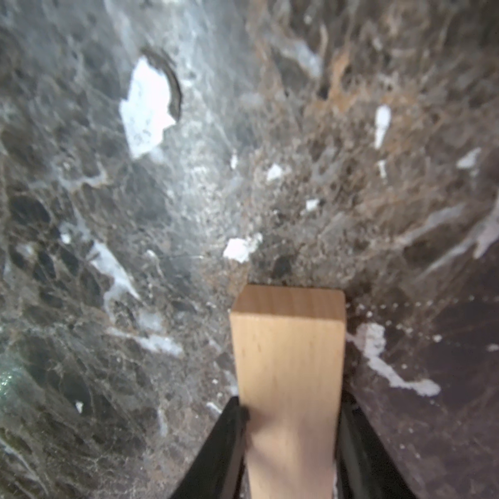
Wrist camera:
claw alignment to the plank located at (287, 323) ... 0.1 cm left, 4.0 cm up
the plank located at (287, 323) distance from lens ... 7.2 cm
